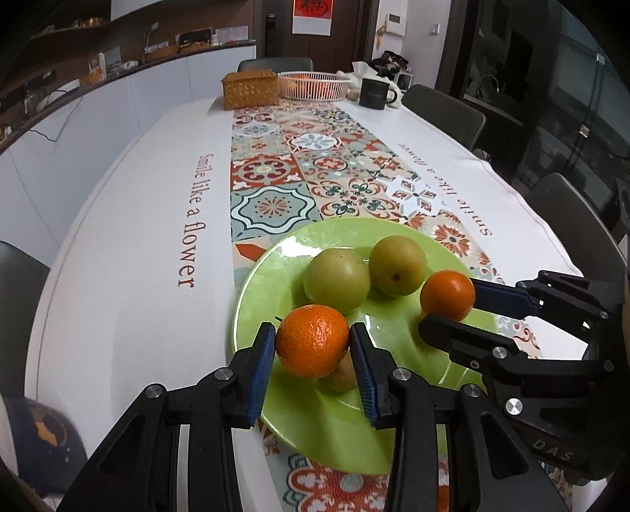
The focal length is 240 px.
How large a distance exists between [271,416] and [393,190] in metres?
0.299

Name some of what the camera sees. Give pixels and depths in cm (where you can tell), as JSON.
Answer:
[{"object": "dark blue mug", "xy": [43, 441]}, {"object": "wicker box", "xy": [250, 89], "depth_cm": 50.4}, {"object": "green plate", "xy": [268, 272], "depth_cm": 18.6}, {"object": "black mug", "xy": [374, 93], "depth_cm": 56.7}]

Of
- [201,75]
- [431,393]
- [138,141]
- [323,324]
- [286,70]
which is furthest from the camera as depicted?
[201,75]

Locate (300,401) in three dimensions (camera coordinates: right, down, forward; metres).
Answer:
(-0.007, 0.083, 0.134)

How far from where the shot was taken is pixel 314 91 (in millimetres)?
574

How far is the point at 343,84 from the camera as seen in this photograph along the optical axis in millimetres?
596

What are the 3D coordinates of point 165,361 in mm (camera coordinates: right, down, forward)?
(-113, 72, 152)

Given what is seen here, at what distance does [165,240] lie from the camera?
228 millimetres

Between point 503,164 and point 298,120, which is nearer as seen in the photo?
point 298,120

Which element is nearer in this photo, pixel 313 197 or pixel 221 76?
pixel 313 197

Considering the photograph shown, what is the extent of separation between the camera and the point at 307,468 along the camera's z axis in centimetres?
11.6

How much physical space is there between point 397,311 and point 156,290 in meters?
0.213

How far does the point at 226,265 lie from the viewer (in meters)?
0.213

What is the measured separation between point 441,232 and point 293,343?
0.791ft

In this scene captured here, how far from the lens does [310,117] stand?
1.604ft

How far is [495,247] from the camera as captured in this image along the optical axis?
25.6 centimetres

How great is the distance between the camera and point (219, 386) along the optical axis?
6.8 centimetres

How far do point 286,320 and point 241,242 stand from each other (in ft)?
0.462
